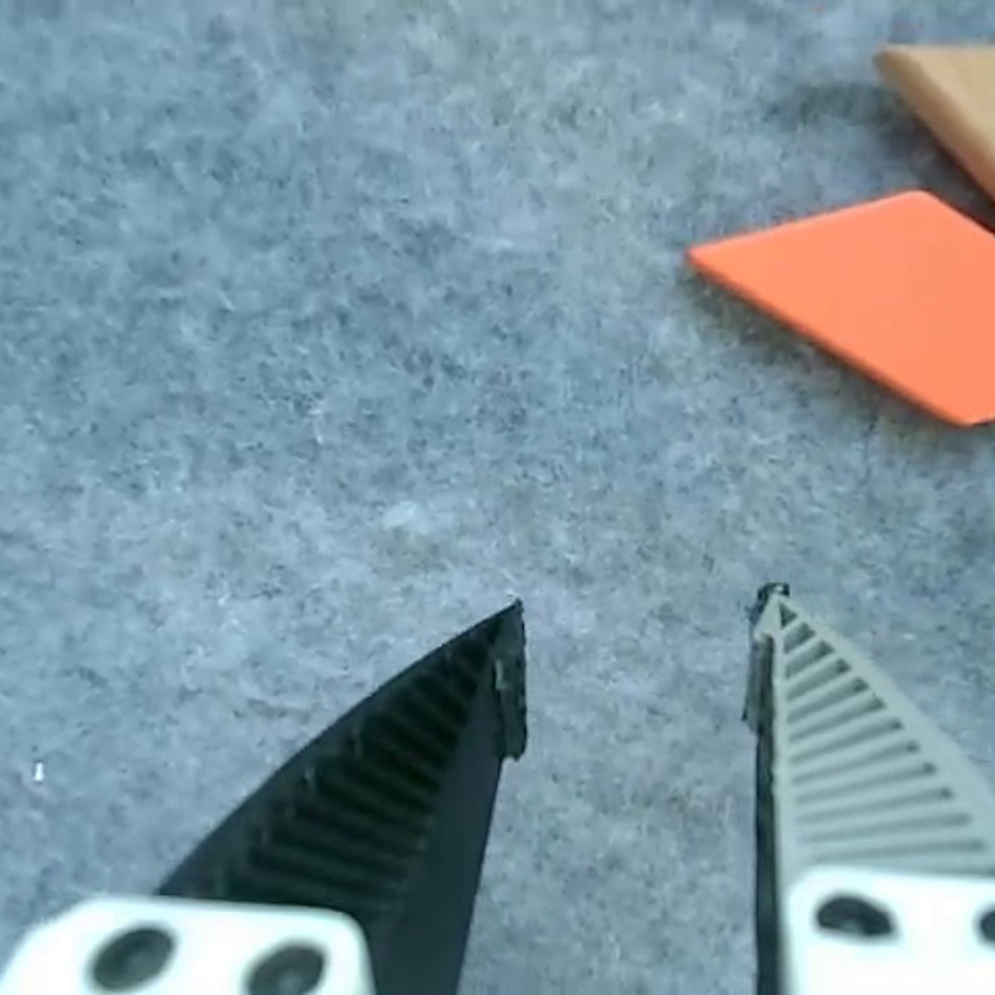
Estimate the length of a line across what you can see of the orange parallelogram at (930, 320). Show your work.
Real size ≈ 2.5 cm
Endpoints: (889, 387), (986, 230)
Apparent size = √((986 - 889)² + (387 - 230)²) = 185 px
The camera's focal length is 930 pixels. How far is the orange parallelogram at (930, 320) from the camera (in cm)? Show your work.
Distance = focal length · real size / apparent size = 930 · 2.5 / 185 = 12.6 cm
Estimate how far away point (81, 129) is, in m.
0.142
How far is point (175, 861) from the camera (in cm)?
16.4
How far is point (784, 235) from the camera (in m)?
0.135
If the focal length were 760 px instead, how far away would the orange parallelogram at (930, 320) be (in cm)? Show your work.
Distance = focal length · real size / apparent size = 760 · 2.5 / 185 = 10.3 cm
